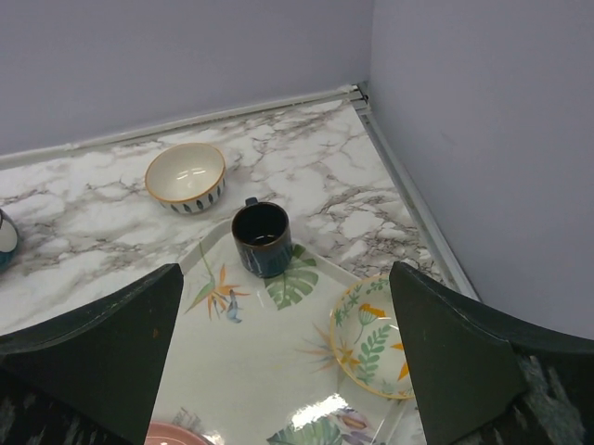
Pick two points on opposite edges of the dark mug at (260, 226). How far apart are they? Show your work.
True size: about 9.5 cm
Opposite edges: (257, 199), (267, 277)
Size in the image = sqrt((267 - 257)^2 + (277 - 199)^2) = 79 px
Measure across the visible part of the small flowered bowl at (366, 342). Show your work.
True size: about 10.8 cm
Opposite edges: (353, 285), (378, 394)
Size in the image = sqrt((378 - 353)^2 + (394 - 285)^2) = 112 px
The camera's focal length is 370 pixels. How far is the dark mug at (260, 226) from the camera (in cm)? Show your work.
Distance from the camera = focal length * true size / size in the image = 370 * 9.5 / 79 = 44.5 cm
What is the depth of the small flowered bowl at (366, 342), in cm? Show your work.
Distance from the camera = focal length * true size / size in the image = 370 * 10.8 / 112 = 35.7 cm
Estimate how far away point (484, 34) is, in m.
0.345
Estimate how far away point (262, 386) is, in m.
0.378
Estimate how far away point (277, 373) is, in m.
0.386
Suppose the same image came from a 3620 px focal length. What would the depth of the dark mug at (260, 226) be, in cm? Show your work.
Distance from the camera = focal length * true size / size in the image = 3620 * 9.5 / 79 = 435.3 cm
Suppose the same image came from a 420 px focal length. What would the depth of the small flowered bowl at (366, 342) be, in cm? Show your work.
Distance from the camera = focal length * true size / size in the image = 420 * 10.8 / 112 = 40.5 cm
